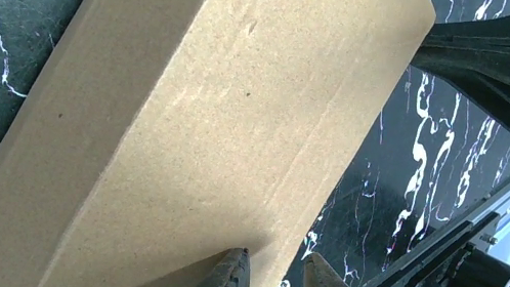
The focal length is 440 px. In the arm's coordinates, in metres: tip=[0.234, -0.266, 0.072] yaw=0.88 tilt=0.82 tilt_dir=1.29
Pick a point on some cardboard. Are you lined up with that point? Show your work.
Cardboard: pixel (229, 58)
Going straight down, the gripper lands at: (258, 248)
Offset right in the picture ≈ -0.011 m
Offset up in the picture ≈ 0.068 m
Picture right, in the arm's axes = (cos(yaw), sin(yaw)) = (cos(0.88), sin(0.88)) = (0.637, 0.771)
Picture up, in the arm's axes = (-sin(yaw), cos(yaw)) = (-0.771, 0.637)
Move = offset right × picture right + offset up × picture up = -0.011 × (0.637, 0.771) + 0.068 × (-0.771, 0.637) = (-0.059, 0.035) m
Target = tip + move = (0.234, -0.266) + (-0.059, 0.035) = (0.175, -0.231) m
Distance to move = √((-0.059)² + 0.035²) = 0.069 m
Lined up (within 0.02 m)? 0.069 ≥ 0.02, so no
